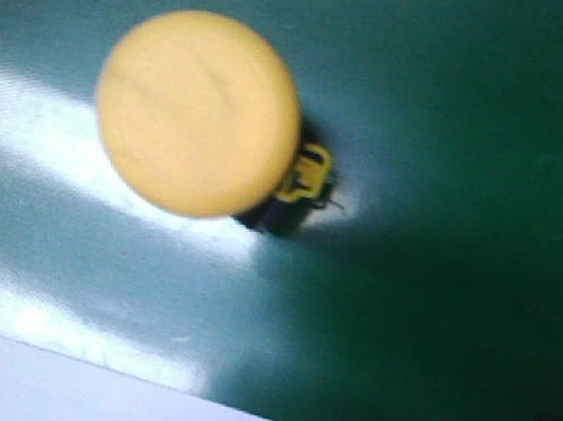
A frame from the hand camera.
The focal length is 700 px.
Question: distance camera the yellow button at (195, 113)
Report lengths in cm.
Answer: Maybe 14.0 cm.

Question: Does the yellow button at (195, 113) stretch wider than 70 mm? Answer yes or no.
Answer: no

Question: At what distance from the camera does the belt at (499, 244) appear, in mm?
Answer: 210 mm.

